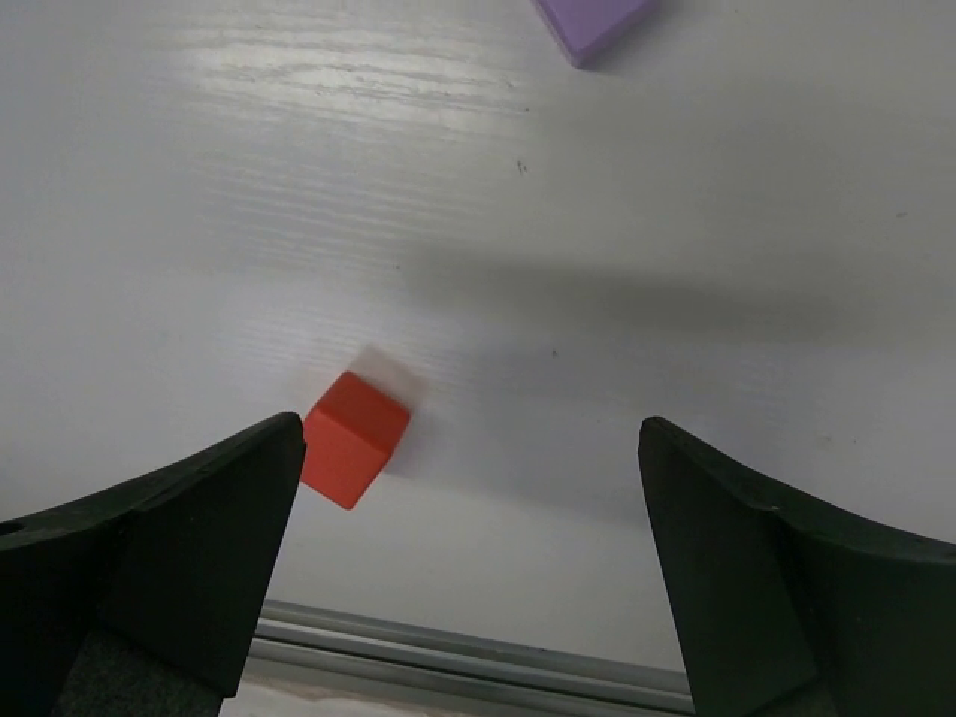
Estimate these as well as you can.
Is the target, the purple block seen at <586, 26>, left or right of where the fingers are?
right
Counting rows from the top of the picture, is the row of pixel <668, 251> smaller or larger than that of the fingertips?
smaller
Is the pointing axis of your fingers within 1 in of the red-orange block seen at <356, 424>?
no
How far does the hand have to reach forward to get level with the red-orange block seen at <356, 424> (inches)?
0.9 in
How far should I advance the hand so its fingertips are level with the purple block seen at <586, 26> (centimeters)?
6.9 cm
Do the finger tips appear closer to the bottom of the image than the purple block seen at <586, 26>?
yes
